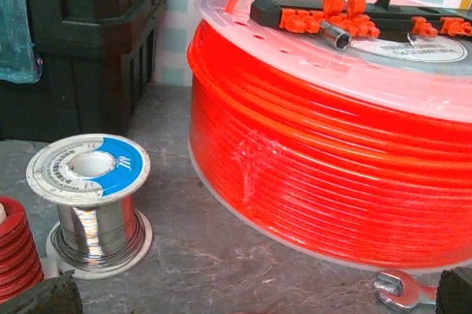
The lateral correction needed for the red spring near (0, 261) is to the left.
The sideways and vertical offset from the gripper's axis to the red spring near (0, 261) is 11.0 cm left and 4.0 cm down.
